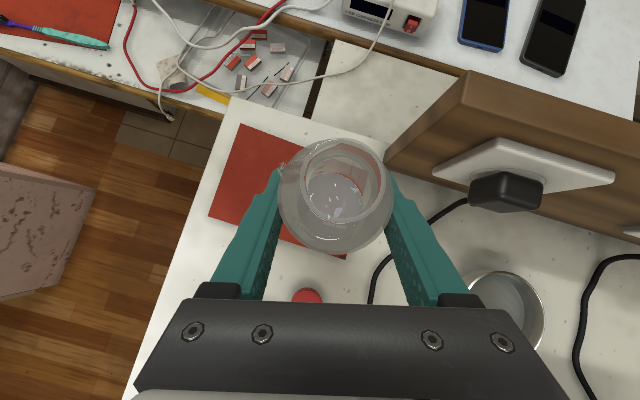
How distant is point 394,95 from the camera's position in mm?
369

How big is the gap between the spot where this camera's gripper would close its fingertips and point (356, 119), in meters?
0.224

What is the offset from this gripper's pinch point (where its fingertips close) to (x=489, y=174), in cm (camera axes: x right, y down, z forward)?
(12.9, -0.8, 3.4)

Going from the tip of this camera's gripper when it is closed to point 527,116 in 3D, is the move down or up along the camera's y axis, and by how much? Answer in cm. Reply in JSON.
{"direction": "up", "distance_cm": 3.5}

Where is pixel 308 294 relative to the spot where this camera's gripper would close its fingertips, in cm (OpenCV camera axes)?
(-2.0, 10.9, 8.7)

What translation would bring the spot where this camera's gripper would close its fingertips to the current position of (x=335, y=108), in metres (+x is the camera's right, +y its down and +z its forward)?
(0.015, -0.120, 0.193)

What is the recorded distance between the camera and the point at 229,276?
0.266ft

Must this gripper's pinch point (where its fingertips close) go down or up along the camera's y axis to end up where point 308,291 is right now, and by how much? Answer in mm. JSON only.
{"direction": "down", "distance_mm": 106}

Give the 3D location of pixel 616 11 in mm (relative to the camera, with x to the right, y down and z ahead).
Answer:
(491, -312, 413)

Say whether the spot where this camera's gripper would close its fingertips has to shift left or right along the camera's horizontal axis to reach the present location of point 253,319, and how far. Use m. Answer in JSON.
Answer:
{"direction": "left", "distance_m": 0.023}

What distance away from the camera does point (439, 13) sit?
39.0 cm

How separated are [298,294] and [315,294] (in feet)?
0.057

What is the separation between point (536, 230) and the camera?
0.965 ft

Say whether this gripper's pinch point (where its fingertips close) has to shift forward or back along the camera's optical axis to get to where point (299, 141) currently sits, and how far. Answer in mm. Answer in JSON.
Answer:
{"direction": "forward", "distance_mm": 120}

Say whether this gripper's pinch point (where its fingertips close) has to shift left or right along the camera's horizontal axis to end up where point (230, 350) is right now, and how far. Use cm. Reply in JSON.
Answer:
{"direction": "left", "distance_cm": 2.6}

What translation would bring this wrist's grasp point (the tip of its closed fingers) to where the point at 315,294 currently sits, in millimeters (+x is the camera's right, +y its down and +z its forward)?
(-12, 109, 87)

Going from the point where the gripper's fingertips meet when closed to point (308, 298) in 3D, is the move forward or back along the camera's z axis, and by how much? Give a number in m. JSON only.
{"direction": "forward", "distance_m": 0.087}

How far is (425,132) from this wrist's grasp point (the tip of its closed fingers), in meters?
0.082
